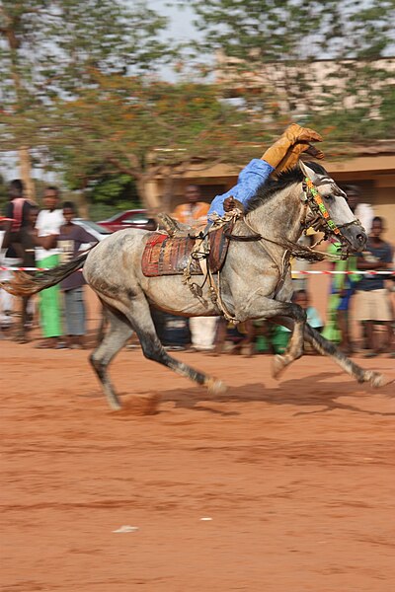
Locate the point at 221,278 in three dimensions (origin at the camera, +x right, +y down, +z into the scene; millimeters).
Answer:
(212, -152, 8742)

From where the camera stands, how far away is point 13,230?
13898mm

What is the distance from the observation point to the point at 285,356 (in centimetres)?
838

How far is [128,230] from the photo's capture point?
946 centimetres

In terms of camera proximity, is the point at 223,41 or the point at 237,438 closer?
the point at 237,438

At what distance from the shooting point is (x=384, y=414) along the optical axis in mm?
8844

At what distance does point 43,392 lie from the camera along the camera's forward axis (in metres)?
10.5

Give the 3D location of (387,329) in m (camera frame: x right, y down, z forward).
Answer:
(2.38, 0.41, 12.48)

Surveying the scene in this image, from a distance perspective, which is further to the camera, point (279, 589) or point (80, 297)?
point (80, 297)

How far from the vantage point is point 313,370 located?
1153 cm

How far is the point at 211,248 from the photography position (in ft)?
28.7

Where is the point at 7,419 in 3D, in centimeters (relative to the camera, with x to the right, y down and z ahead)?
(-173, 113, 905)

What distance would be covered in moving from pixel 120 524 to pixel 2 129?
13.6 metres

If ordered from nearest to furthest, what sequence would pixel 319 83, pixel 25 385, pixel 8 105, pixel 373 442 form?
pixel 373 442
pixel 25 385
pixel 8 105
pixel 319 83

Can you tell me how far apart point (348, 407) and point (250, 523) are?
12.5 feet

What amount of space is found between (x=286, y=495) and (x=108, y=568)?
1619mm

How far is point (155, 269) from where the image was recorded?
891 centimetres

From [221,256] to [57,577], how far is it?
14.1 ft

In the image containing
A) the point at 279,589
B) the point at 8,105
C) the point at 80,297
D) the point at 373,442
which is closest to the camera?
the point at 279,589

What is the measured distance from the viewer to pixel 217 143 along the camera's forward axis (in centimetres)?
1806

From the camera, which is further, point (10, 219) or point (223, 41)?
point (223, 41)

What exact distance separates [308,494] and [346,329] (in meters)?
6.39

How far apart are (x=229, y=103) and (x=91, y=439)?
38.5 feet
